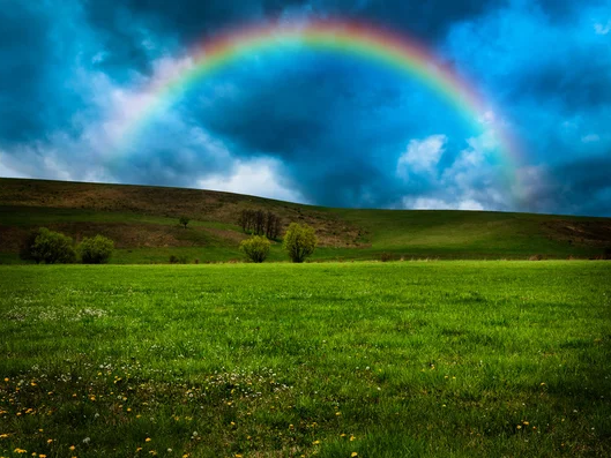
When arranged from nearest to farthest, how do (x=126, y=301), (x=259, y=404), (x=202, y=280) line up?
(x=259, y=404) < (x=126, y=301) < (x=202, y=280)

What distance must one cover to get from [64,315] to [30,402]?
32.5ft

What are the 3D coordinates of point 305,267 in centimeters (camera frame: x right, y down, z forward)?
(-1, 520, 5693)

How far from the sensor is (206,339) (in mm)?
12469

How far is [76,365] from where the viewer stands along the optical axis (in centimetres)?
1000

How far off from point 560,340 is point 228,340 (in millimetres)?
9555

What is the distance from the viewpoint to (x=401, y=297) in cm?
2189

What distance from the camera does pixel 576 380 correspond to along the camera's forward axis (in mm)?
8700

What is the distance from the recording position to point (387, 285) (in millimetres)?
28144

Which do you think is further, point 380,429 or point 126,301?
point 126,301

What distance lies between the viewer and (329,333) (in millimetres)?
13245

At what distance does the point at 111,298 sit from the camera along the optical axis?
22.6m

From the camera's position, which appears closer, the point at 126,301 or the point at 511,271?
the point at 126,301

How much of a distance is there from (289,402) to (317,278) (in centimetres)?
2799

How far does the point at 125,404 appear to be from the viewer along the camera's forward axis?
25.7ft

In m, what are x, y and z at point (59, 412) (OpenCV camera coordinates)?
(-4.29, 3.21, 7.32)

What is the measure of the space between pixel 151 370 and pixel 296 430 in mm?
4310

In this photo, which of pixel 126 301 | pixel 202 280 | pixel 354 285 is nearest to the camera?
pixel 126 301

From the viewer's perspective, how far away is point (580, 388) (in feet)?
27.3

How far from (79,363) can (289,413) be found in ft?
19.2

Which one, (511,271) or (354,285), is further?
(511,271)

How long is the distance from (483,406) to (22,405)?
331 inches

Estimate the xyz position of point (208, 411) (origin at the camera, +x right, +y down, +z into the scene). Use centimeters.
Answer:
(-172, 324, 745)
